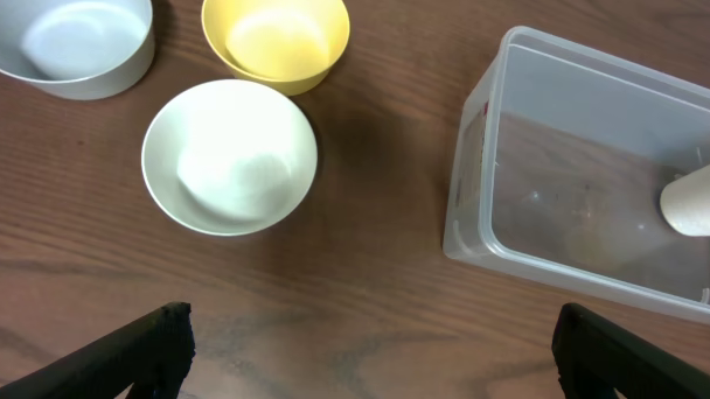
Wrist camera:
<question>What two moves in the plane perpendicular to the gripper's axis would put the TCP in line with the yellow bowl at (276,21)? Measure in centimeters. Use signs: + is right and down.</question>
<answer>(-9, -6)</answer>
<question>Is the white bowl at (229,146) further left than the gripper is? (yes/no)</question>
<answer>Yes</answer>
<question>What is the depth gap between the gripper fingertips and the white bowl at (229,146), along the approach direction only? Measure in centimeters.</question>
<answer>23</answer>
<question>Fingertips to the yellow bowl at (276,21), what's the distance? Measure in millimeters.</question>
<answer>339</answer>
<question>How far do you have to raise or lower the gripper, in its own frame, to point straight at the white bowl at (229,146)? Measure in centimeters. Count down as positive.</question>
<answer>3</answer>
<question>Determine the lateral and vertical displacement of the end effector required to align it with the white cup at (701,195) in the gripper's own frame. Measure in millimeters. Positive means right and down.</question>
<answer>(297, 79)</answer>
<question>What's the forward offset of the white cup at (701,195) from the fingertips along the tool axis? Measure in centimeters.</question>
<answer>23</answer>
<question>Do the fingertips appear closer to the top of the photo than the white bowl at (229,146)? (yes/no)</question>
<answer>No</answer>
